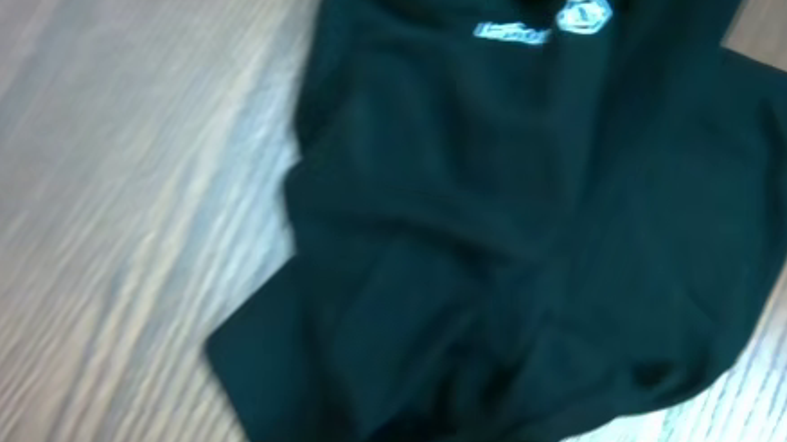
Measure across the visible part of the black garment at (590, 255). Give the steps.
True span ≈ 26.8 cm
Edges: (300, 163), (761, 309)
Apparent span = √((761 − 300)² + (309 − 163)²) = 484 px
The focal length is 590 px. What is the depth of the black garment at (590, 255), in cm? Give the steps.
Distance = focal length × true span / apparent span = 590 × 26.8 / 484 = 32.7 cm
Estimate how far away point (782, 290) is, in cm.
33.4
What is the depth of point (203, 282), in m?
0.303
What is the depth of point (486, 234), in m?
0.308
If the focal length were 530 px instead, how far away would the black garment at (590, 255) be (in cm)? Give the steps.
Distance = focal length × true span / apparent span = 530 × 26.8 / 484 = 29.3 cm
